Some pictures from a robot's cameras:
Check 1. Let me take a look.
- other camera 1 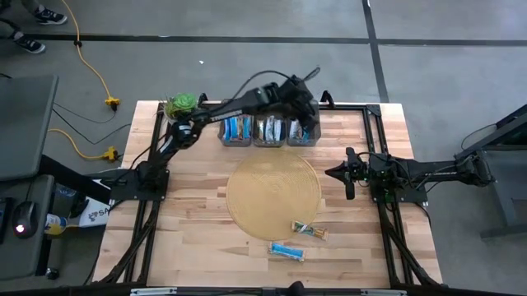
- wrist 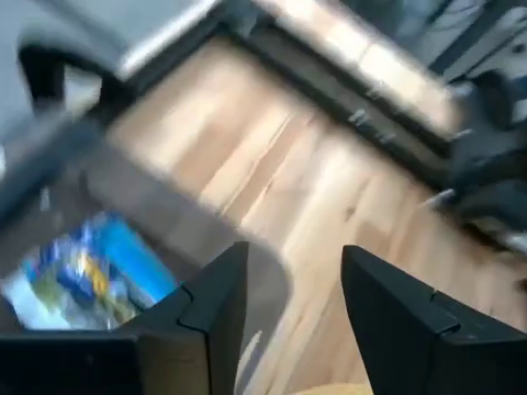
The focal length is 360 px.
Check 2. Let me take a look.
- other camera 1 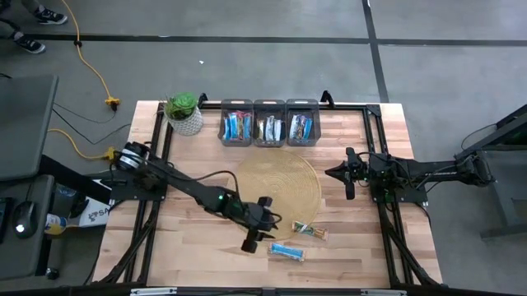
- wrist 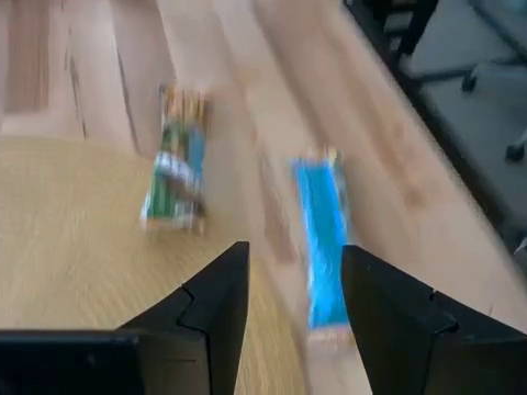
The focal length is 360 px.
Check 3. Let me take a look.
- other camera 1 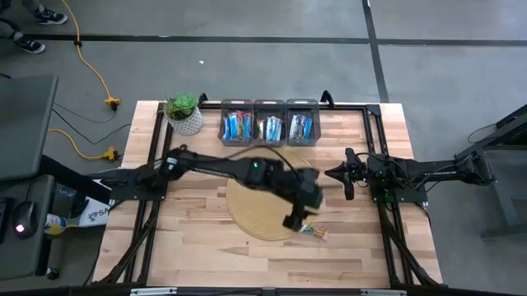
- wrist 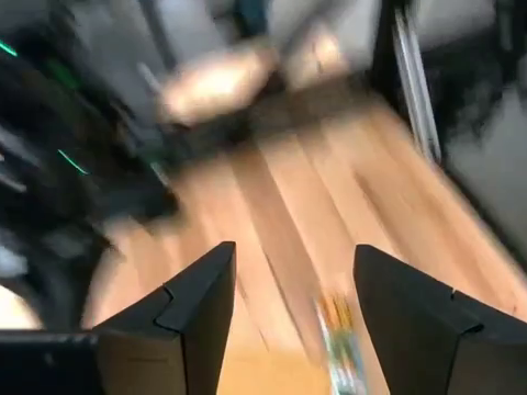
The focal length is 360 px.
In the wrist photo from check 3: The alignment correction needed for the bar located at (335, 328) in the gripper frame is 2.1 inches right and 7.1 inches down.
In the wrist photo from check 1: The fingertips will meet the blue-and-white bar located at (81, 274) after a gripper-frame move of 5.2 inches left, 2.6 inches down and 3.9 inches forward.
